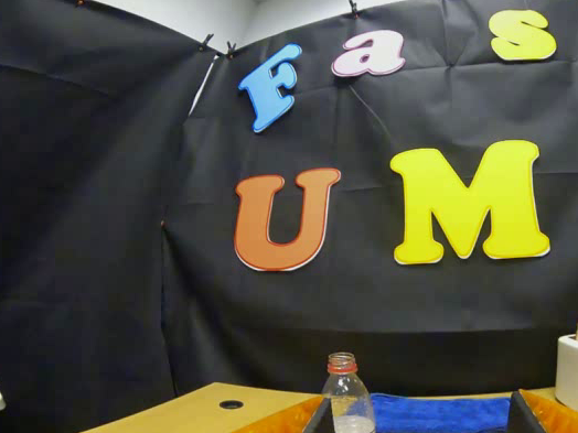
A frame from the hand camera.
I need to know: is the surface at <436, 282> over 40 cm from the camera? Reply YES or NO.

YES

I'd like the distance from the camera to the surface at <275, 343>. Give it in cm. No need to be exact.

Looks like 83 cm.

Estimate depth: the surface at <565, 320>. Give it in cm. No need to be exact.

Around 52 cm.

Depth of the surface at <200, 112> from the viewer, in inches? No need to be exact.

The surface at <200, 112> sits about 48 in away.

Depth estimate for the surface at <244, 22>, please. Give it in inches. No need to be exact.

The surface at <244, 22> sits about 63 in away.

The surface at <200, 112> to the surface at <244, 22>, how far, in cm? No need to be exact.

I get 81 cm.

